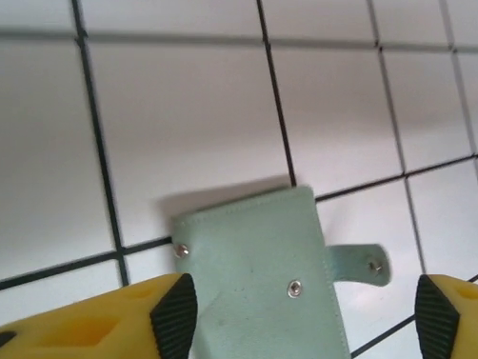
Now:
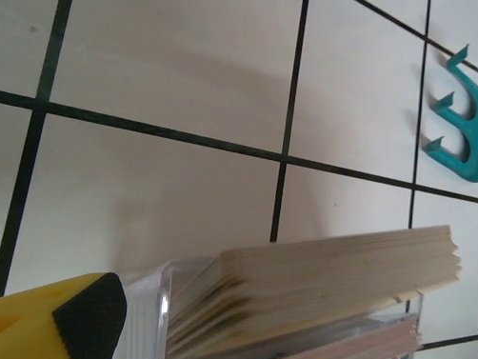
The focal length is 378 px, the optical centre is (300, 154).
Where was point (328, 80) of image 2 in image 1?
out of view
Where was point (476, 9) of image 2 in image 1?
out of view
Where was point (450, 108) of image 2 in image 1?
out of view
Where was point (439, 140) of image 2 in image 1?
out of view
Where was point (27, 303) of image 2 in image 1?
on the gripper
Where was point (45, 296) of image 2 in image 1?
on the gripper
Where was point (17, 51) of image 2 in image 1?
out of view
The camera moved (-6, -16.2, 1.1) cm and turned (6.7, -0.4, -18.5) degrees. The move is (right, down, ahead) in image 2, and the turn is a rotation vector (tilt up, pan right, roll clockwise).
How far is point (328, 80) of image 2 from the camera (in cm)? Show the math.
Same point in image 1: out of view, so can't triangulate
Depth ≈ 20.1 cm
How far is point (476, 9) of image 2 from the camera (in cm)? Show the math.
Same point in image 1: out of view, so can't triangulate
Depth ≈ 29.3 cm
